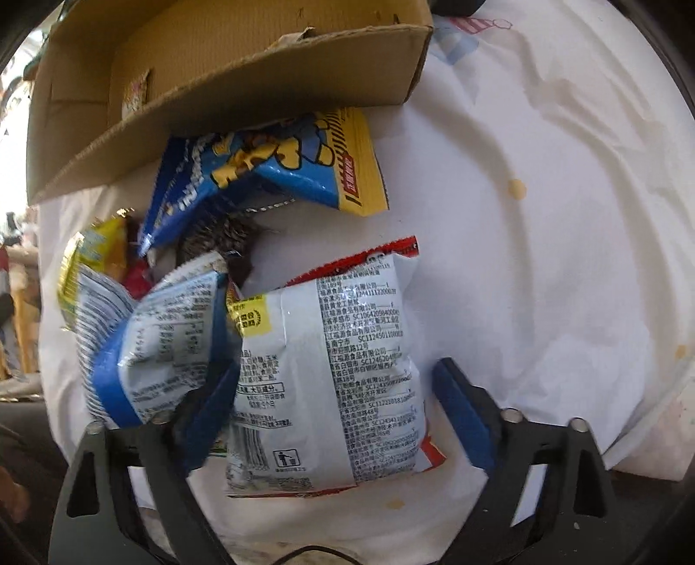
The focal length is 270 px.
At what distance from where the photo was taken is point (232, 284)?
0.111m

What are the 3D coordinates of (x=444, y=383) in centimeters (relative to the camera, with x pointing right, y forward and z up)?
(4.3, 9.5, -3.7)

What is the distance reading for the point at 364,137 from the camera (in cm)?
10.9

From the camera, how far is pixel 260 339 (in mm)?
81

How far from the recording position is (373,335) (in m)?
0.080

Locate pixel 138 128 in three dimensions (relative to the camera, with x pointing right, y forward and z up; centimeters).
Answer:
(-8.6, 7.6, 6.9)

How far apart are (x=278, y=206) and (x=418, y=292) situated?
0.267 ft

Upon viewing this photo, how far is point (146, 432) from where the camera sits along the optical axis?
0.058m

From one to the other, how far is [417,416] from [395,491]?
0.066 metres

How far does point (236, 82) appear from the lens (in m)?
0.067

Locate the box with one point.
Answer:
(243,65)

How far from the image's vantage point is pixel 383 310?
83 millimetres

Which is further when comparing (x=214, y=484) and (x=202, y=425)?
(x=214, y=484)

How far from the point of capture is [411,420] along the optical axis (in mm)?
81

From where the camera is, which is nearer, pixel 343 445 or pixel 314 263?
pixel 343 445

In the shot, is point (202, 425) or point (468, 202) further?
point (468, 202)

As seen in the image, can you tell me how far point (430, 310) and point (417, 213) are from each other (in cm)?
4.5

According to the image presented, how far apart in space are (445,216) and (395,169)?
3.4 cm
